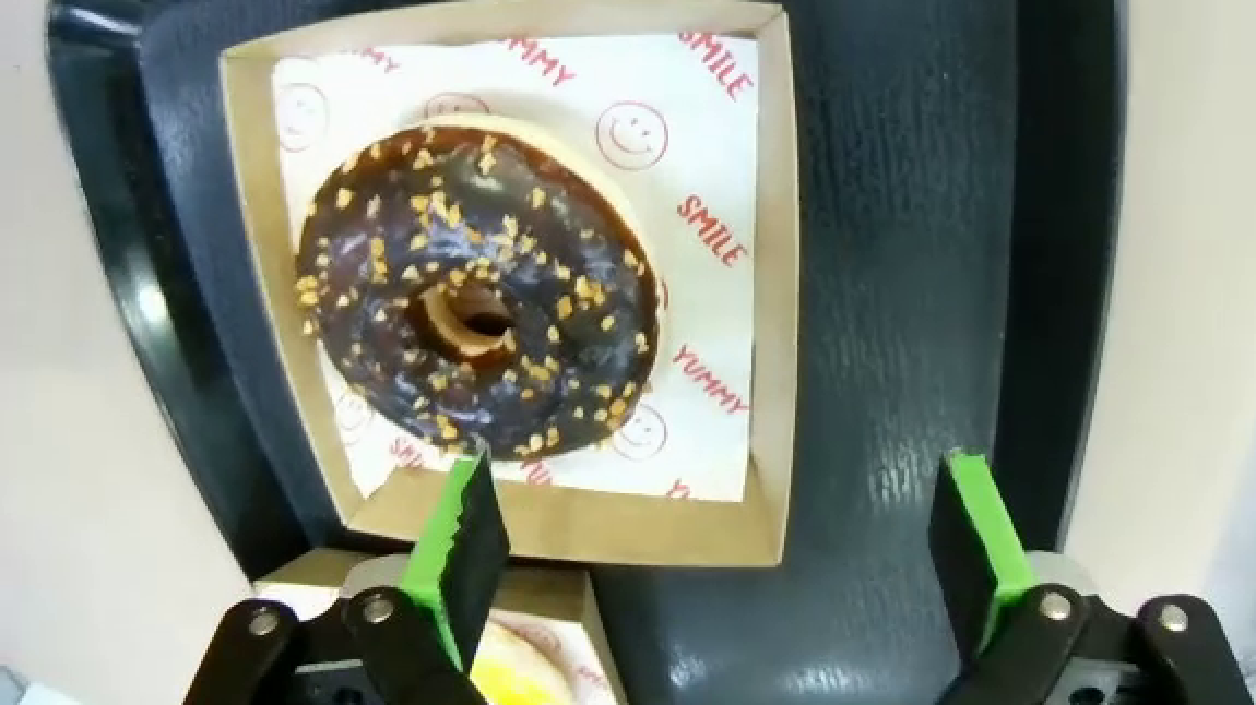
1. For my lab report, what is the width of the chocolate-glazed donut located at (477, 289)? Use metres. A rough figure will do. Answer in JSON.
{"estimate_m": 0.09}
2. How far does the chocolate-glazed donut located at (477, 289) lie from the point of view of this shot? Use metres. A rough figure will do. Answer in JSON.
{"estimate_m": 0.18}
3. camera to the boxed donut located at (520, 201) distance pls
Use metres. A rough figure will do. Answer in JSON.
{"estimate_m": 0.17}
